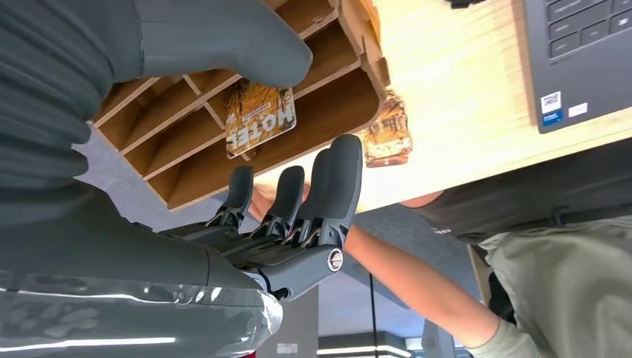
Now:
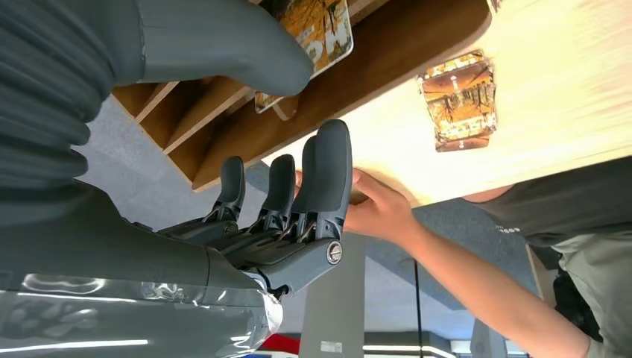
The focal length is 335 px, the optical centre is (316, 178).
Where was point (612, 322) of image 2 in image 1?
[522, 305]
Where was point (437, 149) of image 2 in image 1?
[368, 165]
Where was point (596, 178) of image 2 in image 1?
[506, 185]
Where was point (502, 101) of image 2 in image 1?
[413, 129]
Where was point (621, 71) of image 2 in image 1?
[495, 109]
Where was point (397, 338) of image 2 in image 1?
[354, 340]
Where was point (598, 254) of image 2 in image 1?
[511, 249]
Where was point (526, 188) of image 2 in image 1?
[453, 194]
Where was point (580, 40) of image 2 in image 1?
[463, 86]
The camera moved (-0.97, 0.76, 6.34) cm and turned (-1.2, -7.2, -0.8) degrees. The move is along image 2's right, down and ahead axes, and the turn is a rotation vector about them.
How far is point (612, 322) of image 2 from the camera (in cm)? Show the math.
Same point in image 1: (522, 305)
Lens distortion: small
Corrected for the turn = (522, 305) rotated by (1.2, 7.2, 0.8) degrees = (581, 312)
Parallax in x = 581 - 612 = -31 px
Pixels from centre = 581 - 316 = 265 px
Depth = (focal length * move right - pixels from centre * move ahead) / parallax = (335 * (-0.97) - 265 * 6.34) / (-31) = (-324.95 - 1680.1) / (-31) = -2005.05 / (-31) = 64.7 cm
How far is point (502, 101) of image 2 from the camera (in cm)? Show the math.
Same point in image 1: (413, 129)
Lens distortion: small
Corrected for the turn = (413, 129) rotated by (1.2, 7.2, 0.8) degrees = (462, 121)
Parallax in x = 462 - 502 = -40 px
Pixels from centre = 462 - 316 = 146 px
Depth = (focal length * move right - pixels from centre * move ahead) / parallax = (335 * (-0.97) - 146 * 6.34) / (-40) = (-324.95 - 925.64) / (-40) = -1250.59 / (-40) = 31.3 cm
